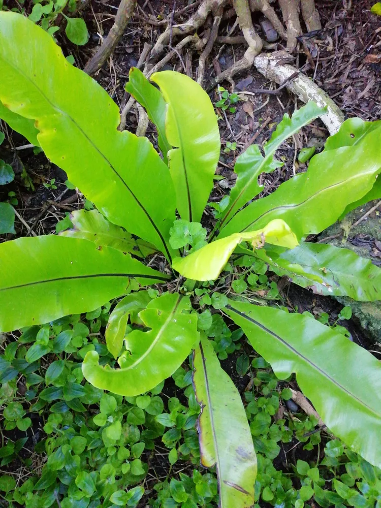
The exposed tree root at pixel (299, 87): less than 210 cm from camera? True or false?
True
how far is it the exposed tree root at pixel (299, 87) to the long strap-shaped leaf at pixel (189, 140)
Answer in cm. Roughly is fine. Digits only.
44
Depth reading at the long strap-shaped leaf at pixel (189, 140)? Answer in cm. Roughly is fine. Digits only.
75
Could you estimate how far the spot at pixel (364, 233) is from the camera? Answer in cm. Roughly is fine. Digits only.
95
